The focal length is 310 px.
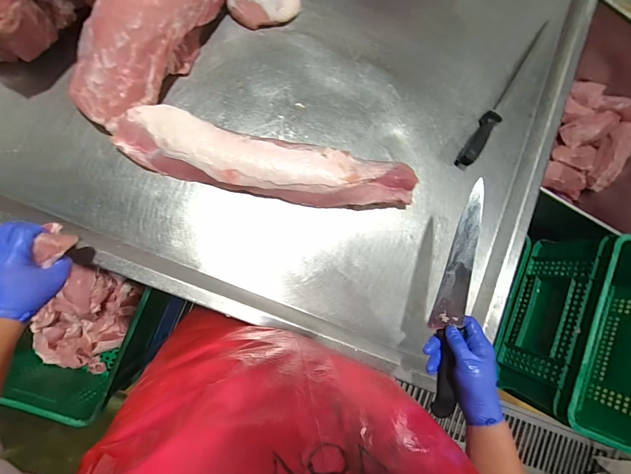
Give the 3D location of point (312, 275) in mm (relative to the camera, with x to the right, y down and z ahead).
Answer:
(-5, 73, 579)

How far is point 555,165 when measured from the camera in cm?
116.2

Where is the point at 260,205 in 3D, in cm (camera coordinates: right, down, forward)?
(-10.7, -6.1, 59.2)

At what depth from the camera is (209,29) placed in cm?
59.4

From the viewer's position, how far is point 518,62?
0.661 meters

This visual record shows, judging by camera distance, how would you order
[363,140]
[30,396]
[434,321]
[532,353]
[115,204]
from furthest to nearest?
[532,353] > [30,396] > [363,140] > [115,204] > [434,321]

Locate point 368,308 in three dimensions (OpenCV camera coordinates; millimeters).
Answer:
(101, 137, 587)

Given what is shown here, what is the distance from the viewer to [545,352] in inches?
34.45

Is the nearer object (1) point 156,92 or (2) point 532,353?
(1) point 156,92

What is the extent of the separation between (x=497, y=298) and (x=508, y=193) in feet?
0.708

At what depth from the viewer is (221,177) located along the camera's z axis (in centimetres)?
53.2

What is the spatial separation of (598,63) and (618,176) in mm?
414

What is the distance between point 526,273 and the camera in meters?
1.023

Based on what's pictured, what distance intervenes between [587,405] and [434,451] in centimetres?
117.7

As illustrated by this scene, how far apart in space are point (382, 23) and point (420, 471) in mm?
743

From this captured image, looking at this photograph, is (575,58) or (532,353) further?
(532,353)

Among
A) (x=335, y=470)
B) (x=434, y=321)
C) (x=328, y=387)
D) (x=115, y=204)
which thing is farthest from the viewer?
(x=115, y=204)

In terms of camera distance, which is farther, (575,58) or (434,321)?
(575,58)

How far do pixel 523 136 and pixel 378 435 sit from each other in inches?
25.83

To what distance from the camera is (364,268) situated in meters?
0.595

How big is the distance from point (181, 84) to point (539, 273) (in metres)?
1.143

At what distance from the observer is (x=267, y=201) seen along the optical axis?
1.945 feet

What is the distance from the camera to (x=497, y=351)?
981 millimetres
